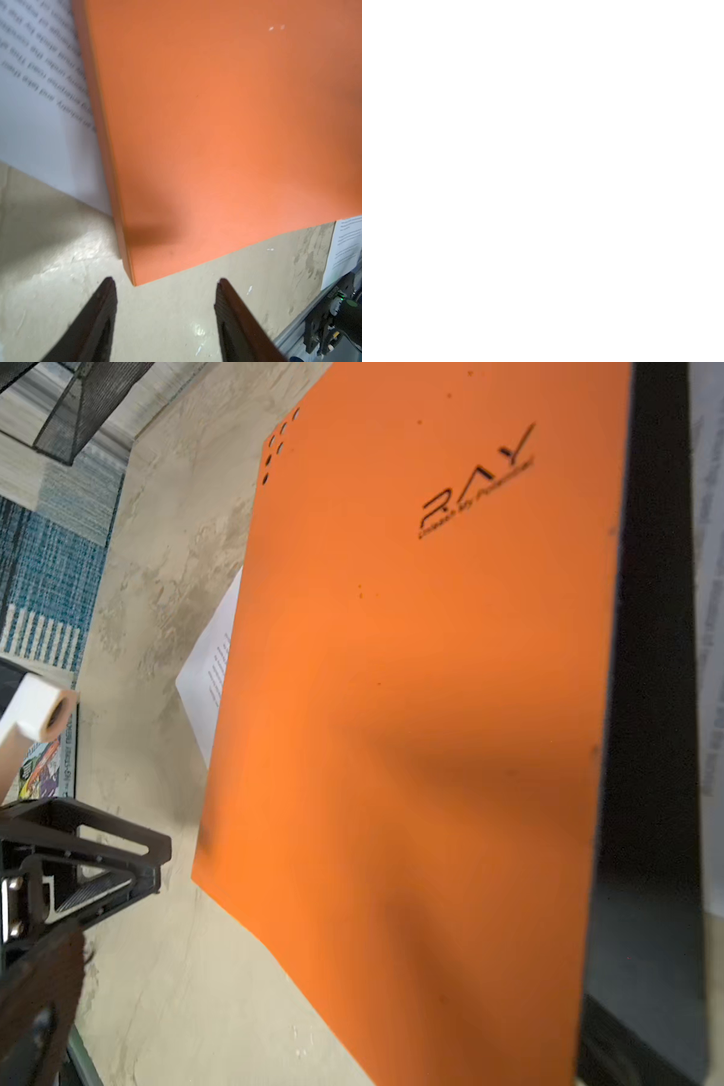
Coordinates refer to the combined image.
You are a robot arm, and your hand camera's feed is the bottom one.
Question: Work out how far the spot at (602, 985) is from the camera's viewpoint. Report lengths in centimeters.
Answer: 15.1 centimeters

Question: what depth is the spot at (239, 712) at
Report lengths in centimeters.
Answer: 24.4 centimeters

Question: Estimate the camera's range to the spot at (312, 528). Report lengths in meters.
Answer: 0.207 meters

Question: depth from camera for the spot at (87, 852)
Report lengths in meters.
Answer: 0.194 meters

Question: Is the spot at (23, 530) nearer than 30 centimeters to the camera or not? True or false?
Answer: False

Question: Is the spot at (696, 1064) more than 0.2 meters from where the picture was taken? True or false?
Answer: False

